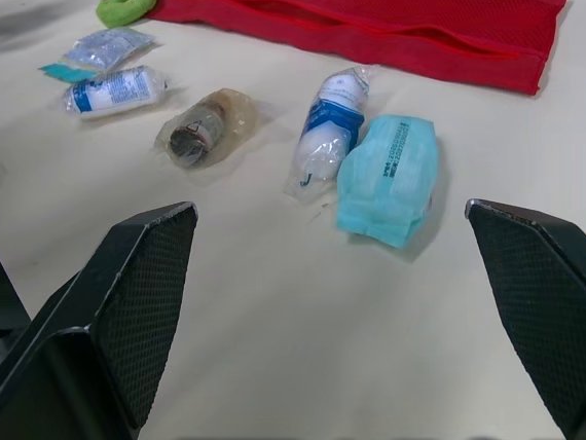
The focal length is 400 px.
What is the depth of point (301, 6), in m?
0.388
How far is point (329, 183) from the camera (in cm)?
24.2
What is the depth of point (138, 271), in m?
0.068
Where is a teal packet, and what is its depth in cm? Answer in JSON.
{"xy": [387, 177], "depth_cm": 20.4}
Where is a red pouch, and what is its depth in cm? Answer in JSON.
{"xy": [362, 12], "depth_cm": 37.3}
